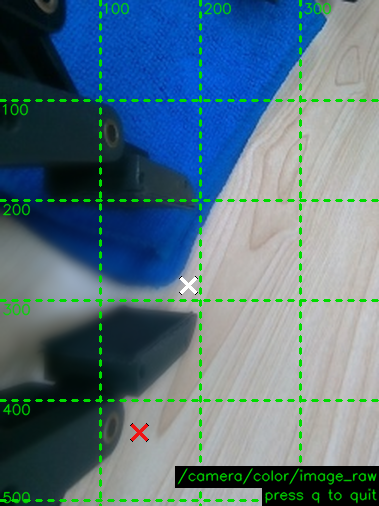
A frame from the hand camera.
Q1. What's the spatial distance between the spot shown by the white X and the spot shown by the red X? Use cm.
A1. 4.9

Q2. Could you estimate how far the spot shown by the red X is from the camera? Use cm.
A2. 11.2

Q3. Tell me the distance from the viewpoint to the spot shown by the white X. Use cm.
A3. 12.2

